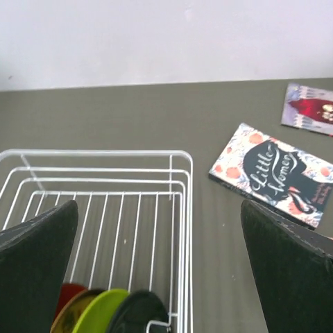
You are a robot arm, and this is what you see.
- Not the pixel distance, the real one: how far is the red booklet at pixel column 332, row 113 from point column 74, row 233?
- 24.5 inches or so.
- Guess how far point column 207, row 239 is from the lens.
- The camera is 17.7 inches from point column 207, row 239.
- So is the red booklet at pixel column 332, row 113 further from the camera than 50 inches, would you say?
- Nope
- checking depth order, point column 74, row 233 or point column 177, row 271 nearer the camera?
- point column 74, row 233
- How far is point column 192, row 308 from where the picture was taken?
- Approximately 15.2 inches.
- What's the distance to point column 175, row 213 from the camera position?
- Looks like 18.8 inches.
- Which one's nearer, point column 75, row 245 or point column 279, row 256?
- Point column 279, row 256 is in front.
